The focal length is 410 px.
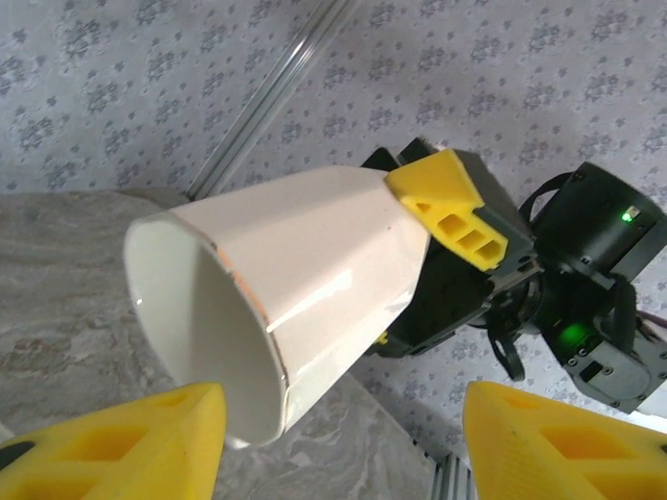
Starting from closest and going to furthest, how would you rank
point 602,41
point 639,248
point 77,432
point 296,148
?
point 77,432 < point 639,248 < point 602,41 < point 296,148

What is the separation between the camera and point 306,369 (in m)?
0.12

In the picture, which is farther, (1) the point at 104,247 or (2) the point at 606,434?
(1) the point at 104,247

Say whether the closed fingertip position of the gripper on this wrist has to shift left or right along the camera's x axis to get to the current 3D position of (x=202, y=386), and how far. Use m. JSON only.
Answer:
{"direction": "left", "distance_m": 0.029}

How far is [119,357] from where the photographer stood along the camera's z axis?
0.46 meters

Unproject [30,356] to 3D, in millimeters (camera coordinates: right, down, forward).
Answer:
(-299, 103, 393)

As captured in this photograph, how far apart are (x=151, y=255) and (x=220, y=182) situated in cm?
74.9

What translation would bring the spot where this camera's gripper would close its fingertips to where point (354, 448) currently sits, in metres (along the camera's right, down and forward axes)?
(0.023, 0.262, 0.518)

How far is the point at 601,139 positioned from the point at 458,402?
519mm

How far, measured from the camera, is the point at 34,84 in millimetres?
436

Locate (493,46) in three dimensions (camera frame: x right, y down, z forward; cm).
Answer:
(25.2, -33.3, 66.1)

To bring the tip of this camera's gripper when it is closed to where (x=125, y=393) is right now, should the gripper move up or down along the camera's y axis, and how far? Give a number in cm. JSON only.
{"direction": "down", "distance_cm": 11.7}

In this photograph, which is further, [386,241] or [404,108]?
[404,108]

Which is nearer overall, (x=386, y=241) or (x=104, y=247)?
(x=386, y=241)

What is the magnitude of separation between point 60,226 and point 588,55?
800mm

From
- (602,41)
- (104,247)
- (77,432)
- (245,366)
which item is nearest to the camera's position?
(77,432)

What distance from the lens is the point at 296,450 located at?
0.53m

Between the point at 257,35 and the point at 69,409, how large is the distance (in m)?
0.57

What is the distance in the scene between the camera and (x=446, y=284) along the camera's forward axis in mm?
232

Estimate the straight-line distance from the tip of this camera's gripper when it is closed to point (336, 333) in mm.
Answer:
33

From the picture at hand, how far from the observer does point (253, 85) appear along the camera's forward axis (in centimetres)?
74.4

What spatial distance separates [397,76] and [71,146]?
51.9 cm

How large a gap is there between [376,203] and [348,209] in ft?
0.05

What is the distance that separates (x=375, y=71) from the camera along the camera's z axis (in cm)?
72.5

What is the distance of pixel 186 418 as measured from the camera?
0.07 m

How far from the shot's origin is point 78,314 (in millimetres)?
460

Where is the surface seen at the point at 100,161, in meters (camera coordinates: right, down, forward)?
(-0.349, -0.130, 0.595)
